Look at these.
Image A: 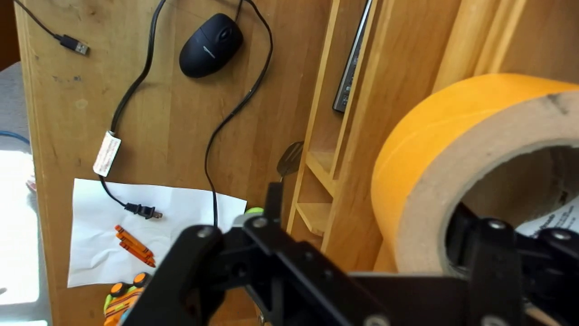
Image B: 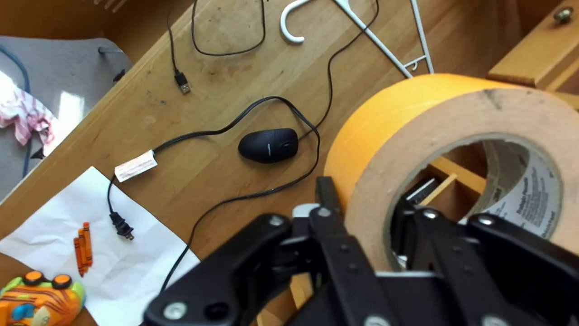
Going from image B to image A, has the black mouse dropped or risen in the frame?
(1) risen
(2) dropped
(1)
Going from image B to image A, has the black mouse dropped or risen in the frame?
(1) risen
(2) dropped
(1)
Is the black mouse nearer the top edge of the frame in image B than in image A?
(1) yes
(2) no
(2)
